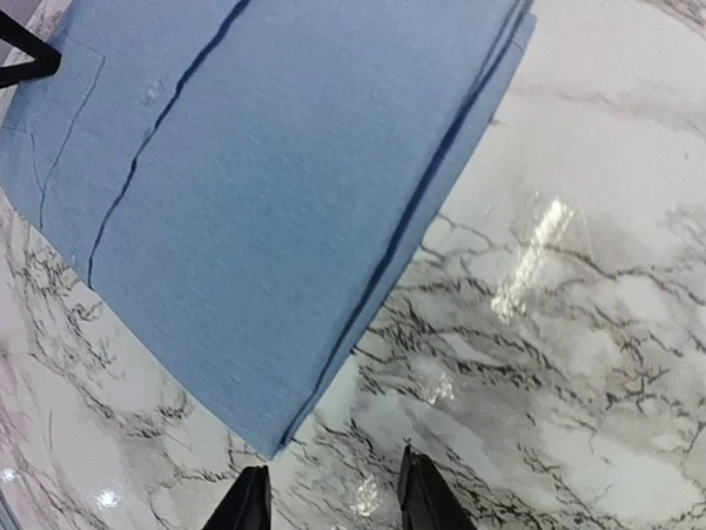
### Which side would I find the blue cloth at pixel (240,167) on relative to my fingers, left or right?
I'm going with left.

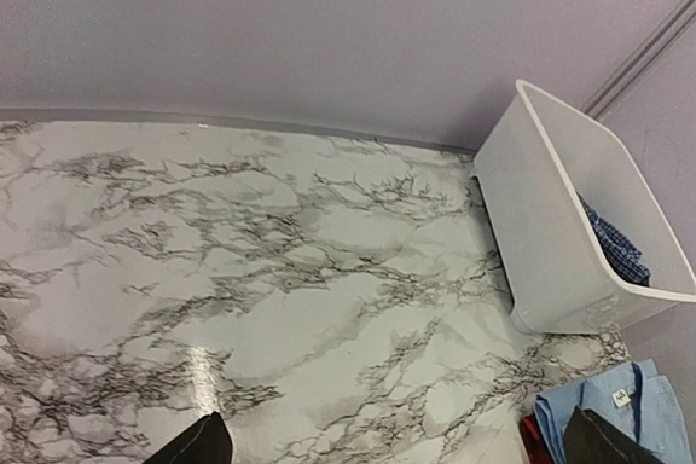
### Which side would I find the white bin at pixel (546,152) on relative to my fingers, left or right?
I'm going with right.

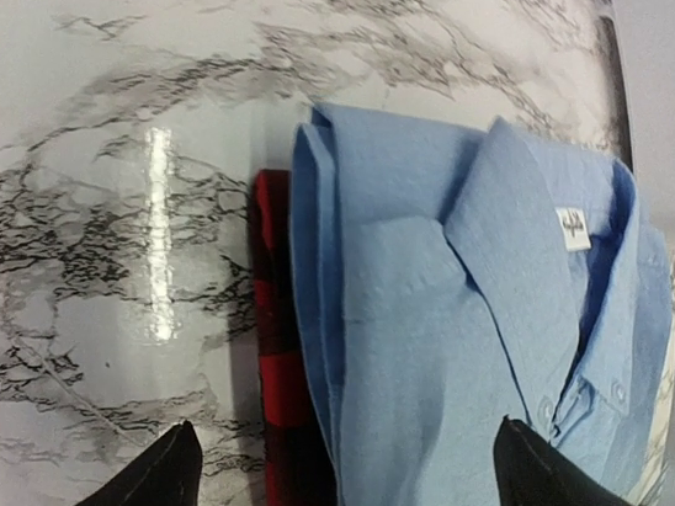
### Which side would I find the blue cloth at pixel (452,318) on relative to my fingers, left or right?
I'm going with right.

